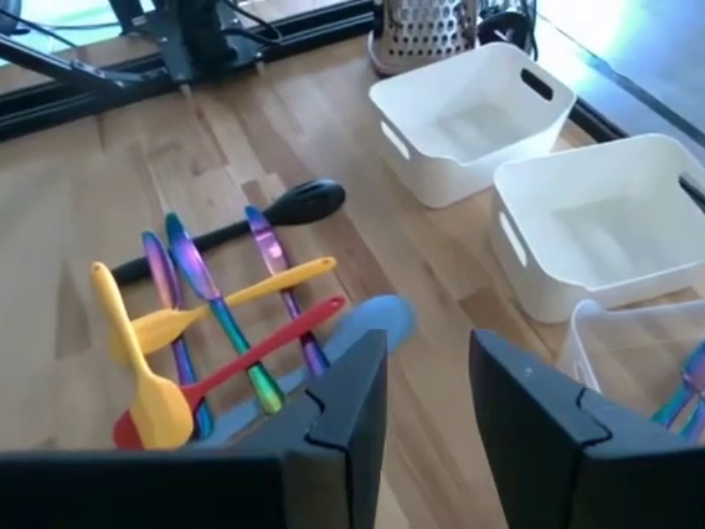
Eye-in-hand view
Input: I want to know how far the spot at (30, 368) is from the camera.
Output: 43.8 centimeters from the camera.
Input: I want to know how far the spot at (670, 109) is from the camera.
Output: 192.4 centimeters from the camera.
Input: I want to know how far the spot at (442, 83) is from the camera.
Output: 55.6 centimeters from the camera.
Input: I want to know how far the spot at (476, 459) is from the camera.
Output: 36.1 centimeters from the camera.
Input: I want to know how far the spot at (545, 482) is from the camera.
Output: 6.5 centimeters from the camera.
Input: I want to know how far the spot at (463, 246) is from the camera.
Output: 48.2 centimeters from the camera.
